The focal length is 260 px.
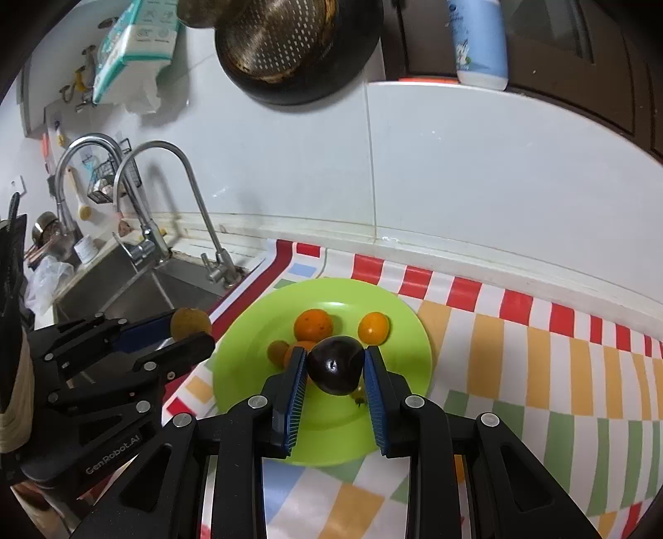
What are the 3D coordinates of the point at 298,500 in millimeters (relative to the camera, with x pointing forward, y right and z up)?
(148, -30, -171)

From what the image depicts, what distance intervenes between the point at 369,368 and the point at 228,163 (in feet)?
1.318

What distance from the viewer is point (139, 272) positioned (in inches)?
19.33

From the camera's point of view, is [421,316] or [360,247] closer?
[421,316]

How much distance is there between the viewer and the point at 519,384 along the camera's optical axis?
0.193m

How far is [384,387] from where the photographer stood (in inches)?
3.28

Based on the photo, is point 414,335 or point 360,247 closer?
point 414,335

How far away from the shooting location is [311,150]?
294 millimetres

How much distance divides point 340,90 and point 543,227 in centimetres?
27.6

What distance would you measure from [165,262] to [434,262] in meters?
0.562

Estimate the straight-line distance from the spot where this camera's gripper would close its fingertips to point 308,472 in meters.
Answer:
0.124

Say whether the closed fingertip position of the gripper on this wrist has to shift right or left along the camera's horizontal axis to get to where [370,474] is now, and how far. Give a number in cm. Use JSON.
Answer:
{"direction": "right", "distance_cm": 2.7}

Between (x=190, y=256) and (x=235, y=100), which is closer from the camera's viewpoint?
(x=235, y=100)

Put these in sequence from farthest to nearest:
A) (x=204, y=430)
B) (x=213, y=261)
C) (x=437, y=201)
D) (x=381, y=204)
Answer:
(x=213, y=261) → (x=381, y=204) → (x=437, y=201) → (x=204, y=430)

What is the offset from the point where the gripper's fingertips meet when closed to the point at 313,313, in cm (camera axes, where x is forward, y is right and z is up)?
(12.3, -2.3, 0.8)

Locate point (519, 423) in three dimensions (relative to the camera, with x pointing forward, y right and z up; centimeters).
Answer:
(16.3, 17.0, -12.8)

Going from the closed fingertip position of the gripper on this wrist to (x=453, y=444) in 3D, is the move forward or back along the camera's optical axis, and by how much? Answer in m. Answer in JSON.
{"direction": "back", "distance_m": 0.070}

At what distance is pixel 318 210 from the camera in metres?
0.354

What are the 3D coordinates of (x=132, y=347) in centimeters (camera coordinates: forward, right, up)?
(12.2, -13.0, -4.0)

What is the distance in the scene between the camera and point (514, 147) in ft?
0.598

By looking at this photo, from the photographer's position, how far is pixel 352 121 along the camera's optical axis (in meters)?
0.246

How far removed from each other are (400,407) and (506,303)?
27.1 centimetres

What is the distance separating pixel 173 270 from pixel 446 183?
0.522m

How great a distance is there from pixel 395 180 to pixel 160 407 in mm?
297

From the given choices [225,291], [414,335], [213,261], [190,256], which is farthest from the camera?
[190,256]

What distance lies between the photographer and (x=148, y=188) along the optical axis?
52.5cm

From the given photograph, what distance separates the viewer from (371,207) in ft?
1.028
